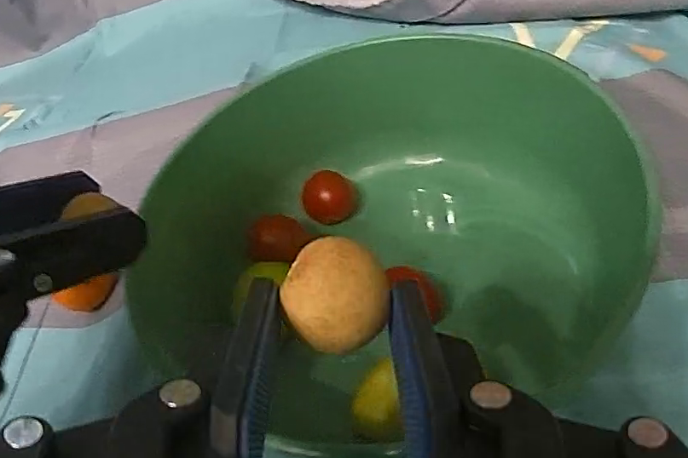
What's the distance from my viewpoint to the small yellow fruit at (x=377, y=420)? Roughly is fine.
About 17cm.
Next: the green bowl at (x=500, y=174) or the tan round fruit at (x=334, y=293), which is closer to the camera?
The tan round fruit.
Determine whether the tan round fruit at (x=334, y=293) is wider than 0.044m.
No.
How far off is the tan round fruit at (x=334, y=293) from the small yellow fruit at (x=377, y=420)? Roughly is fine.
About 9cm.
